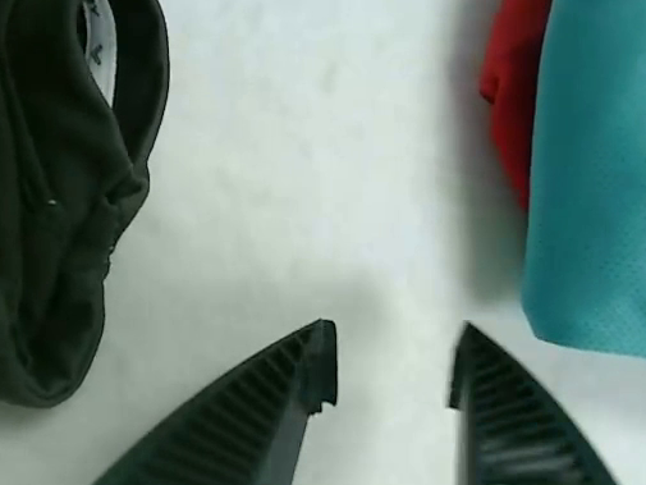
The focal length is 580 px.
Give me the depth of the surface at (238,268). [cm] Around 14.5 centimeters
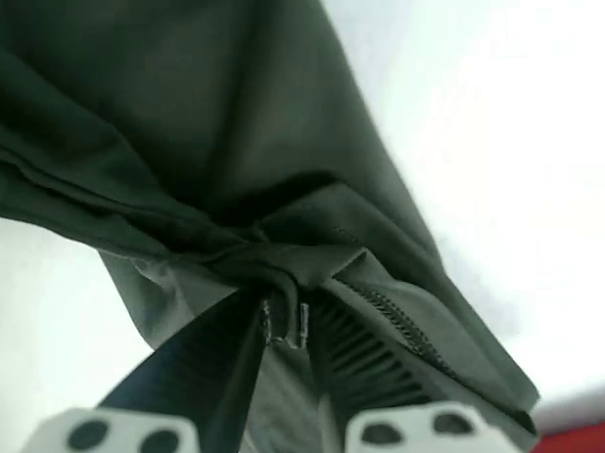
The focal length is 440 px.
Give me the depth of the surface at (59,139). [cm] Around 13.4 centimeters
